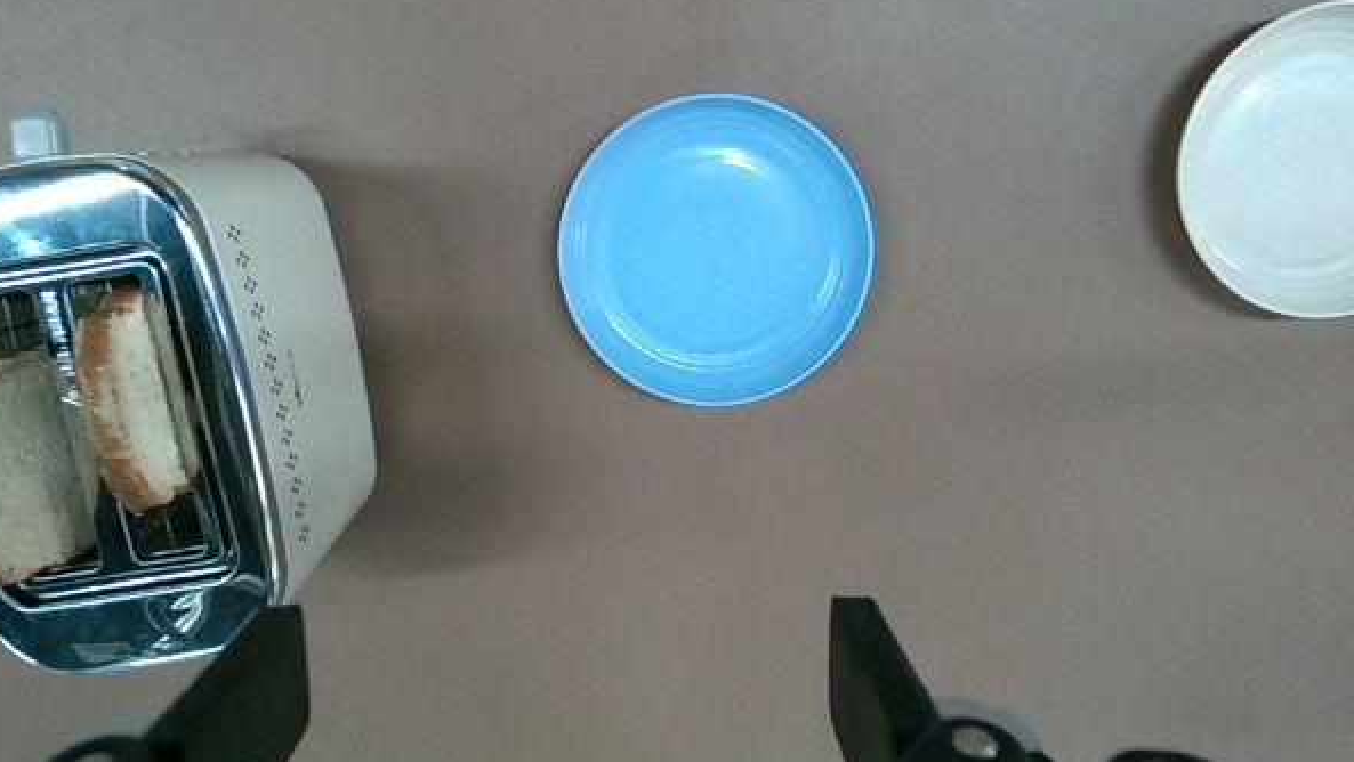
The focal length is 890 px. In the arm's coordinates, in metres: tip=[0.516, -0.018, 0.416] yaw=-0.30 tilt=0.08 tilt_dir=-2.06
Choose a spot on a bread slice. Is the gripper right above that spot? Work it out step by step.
Bread slice: pixel (129, 377)
Where the gripper would land: (625, 274)
Offset right in the picture ≈ -0.211 m
Offset up in the picture ≈ -0.009 m
Picture right, in the arm's axes = (cos(yaw), sin(yaw)) = (cos(-0.30), sin(-0.30)) = (0.955, -0.296)
Picture up, in the arm's axes = (-sin(yaw), cos(yaw)) = (0.296, 0.955)
Move = offset right × picture right + offset up × picture up = -0.211 × (0.955, -0.296) + (-0.009) × (0.296, 0.955) = (-0.204, 0.054) m
Goal = tip + move = (0.516, -0.018) + (-0.204, 0.054) = (0.312, 0.036) m
Length of the move = √((-0.204)² + 0.054²) = 0.211 m
Lined up (within 0.02 m)? 0.211 ≥ 0.02, so no
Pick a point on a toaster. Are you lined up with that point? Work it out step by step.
Toaster: pixel (7, 252)
Where the gripper would land: (625, 274)
Offset right in the picture ≈ -0.276 m
Offset up in the picture ≈ 0.044 m
Picture right, in the arm's axes = (cos(yaw), sin(yaw)) = (cos(-0.30), sin(-0.30)) = (0.955, -0.296)
Picture up, in the arm's axes = (-sin(yaw), cos(yaw)) = (0.296, 0.955)
Move = offset right × picture right + offset up × picture up = -0.276 × (0.955, -0.296) + 0.044 × (0.296, 0.955) = (-0.251, 0.124) m
Goal = tip + move = (0.516, -0.018) + (-0.251, 0.124) = (0.265, 0.106) m
Length of the move = √((-0.251)² + 0.124²) = 0.280 m
Lined up (within 0.02 m)? 0.280 ≥ 0.02, so no
